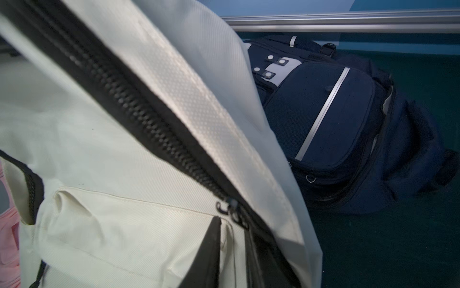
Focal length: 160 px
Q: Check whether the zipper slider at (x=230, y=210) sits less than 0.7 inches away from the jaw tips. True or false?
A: false
